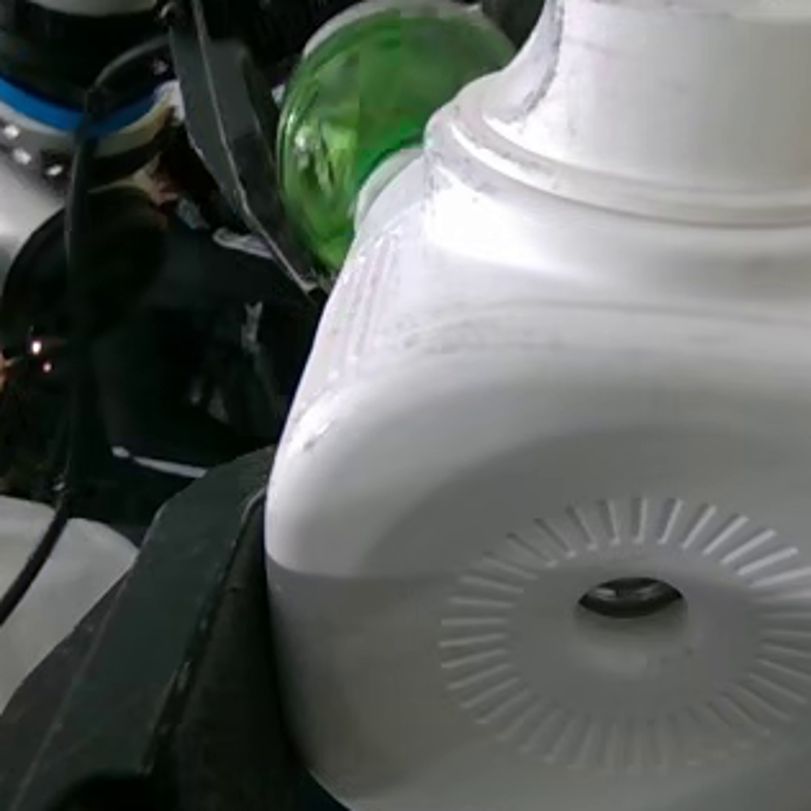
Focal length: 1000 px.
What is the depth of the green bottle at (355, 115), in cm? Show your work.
Physical size: about 4.4 cm
Edges: (285, 202), (450, 1)
Size in pixels = sqrt((450 - 285)^2 + (202 - 1)^2) = 260 px
Depth = focal length * physical size / size in pixels = 1000 * 4.4 / 260 = 16.9 cm
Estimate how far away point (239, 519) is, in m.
0.078
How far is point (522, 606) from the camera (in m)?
0.074
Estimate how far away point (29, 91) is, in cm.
28.7
